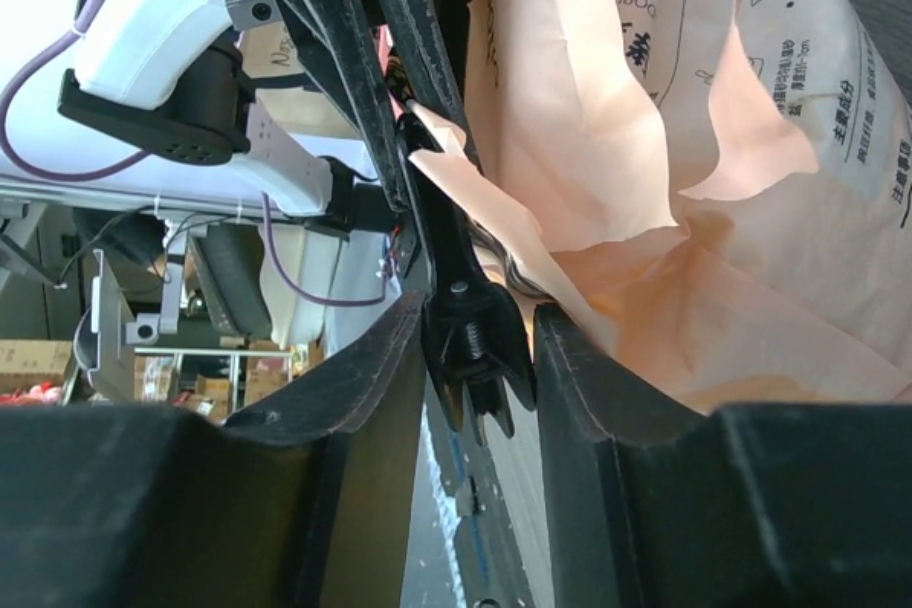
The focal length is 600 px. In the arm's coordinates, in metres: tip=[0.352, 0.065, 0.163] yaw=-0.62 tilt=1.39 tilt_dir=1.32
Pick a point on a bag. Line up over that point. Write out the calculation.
Bag: pixel (691, 89)
Where the gripper would land: (875, 346)
Offset right in the picture ~ 0.026 m (measured parallel to the ground, though from here the point appears left of the landing spot)
Offset up in the picture ~ 0.064 m
Picture right, in the arm's axes = (cos(yaw), sin(yaw)) = (cos(-0.62), sin(-0.62)) = (0.814, -0.581)
Picture up, in the arm's axes = (-sin(yaw), cos(yaw)) = (0.581, 0.814)
Move = offset right * picture right + offset up * picture up = 0.026 * (0.814, -0.581) + 0.064 * (0.581, 0.814) = (0.058, 0.037) m
Target = tip + move = (0.352, 0.065) + (0.058, 0.037) = (0.410, 0.102) m
Distance to move = sqrt(0.058**2 + 0.037**2) = 0.069 m
Already lined up (within 0.02 m)? 0.069 >= 0.02, so no
